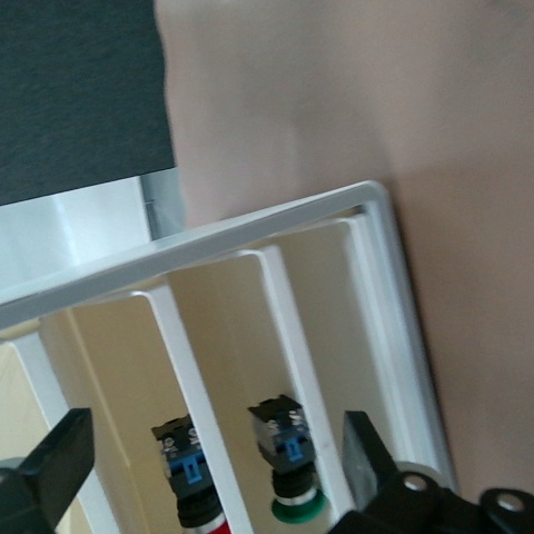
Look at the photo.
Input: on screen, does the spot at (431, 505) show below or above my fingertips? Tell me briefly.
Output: In the picture, the spot at (431, 505) is below the fingertips.
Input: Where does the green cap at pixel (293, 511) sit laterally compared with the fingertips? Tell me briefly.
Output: Around 0.043 meters to the right.
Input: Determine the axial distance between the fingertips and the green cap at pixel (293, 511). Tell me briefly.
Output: 0.118 meters along the approach axis.
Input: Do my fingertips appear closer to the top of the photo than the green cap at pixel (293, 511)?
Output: Yes.
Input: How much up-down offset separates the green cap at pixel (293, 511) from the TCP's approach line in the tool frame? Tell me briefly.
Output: About 0.112 meters down.
